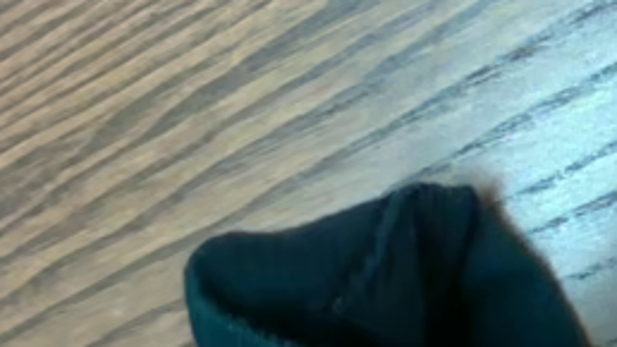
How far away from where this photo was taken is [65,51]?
185 millimetres

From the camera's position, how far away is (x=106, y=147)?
0.590 ft

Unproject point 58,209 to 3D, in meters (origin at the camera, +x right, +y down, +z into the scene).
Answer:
(-0.058, 0.009, 0.186)

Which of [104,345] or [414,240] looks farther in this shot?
[104,345]

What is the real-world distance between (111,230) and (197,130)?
3.2 centimetres

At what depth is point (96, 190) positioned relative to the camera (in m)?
0.18

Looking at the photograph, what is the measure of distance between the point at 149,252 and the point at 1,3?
0.07 m

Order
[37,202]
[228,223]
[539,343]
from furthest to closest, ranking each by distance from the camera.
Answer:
[37,202] > [228,223] > [539,343]

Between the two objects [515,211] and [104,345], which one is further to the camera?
[104,345]

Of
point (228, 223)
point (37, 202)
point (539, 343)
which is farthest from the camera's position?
point (37, 202)

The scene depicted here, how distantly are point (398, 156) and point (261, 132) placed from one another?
30 millimetres

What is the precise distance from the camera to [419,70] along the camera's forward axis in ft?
0.48

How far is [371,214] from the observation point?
148mm

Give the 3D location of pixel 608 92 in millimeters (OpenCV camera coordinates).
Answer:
(52, -14, 131)

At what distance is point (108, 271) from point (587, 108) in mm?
110

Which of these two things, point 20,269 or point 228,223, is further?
point 20,269

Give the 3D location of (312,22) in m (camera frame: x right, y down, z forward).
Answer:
(0.001, -0.030, 0.157)

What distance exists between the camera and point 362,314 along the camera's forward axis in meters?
0.14

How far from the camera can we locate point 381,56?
0.493 ft

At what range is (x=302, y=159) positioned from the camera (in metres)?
0.16

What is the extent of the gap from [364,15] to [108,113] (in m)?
0.06

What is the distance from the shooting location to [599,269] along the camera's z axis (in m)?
0.13

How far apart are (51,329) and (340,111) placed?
89 mm
